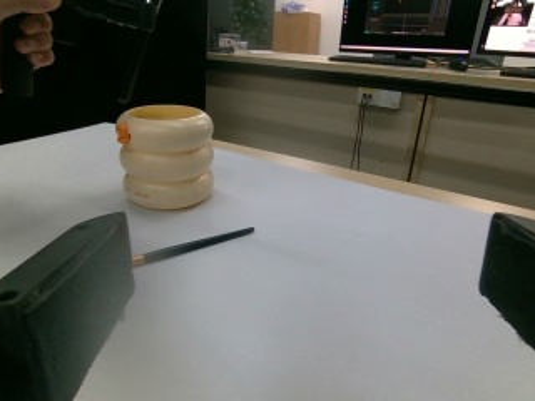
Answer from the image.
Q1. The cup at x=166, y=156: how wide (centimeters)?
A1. The cup at x=166, y=156: about 9.5 centimeters.

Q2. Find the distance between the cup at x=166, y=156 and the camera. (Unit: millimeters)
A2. The cup at x=166, y=156 sits about 369 millimeters away.

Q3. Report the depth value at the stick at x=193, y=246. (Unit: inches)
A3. 13.1 inches.

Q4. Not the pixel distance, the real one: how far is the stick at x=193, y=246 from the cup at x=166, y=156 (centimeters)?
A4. ~10.1 centimeters

